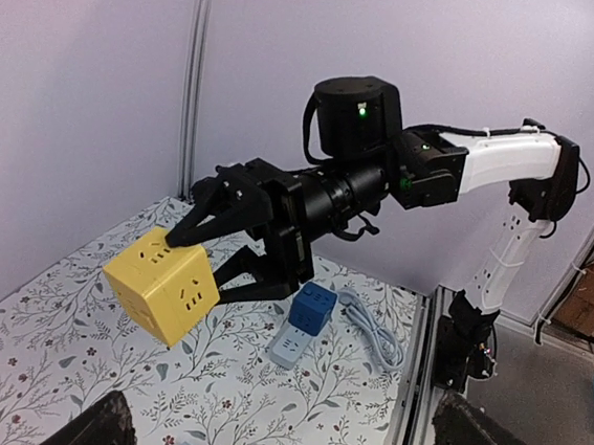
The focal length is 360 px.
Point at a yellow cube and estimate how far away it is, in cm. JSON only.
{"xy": [165, 287], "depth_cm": 22.9}
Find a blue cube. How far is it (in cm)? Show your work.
Pixel: (313, 303)
Opposite edges: (301, 329), (322, 287)
Apparent span = √((322 - 301)² + (329 - 287)²) = 47 px
Real span ≈ 8.1 cm
Distance from the camera = focal length · real span / apparent span = 360 · 8.1 / 47 = 62.0 cm
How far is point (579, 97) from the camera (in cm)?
50.0
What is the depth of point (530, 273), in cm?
69.9
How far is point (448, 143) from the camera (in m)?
0.32
